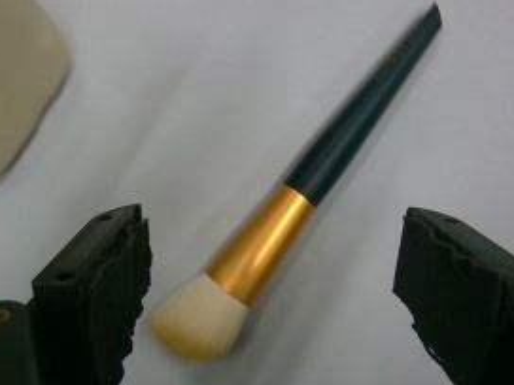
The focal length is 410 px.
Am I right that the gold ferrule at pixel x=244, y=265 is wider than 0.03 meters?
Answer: No.
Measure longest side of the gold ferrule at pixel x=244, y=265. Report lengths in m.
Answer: 0.045 meters.
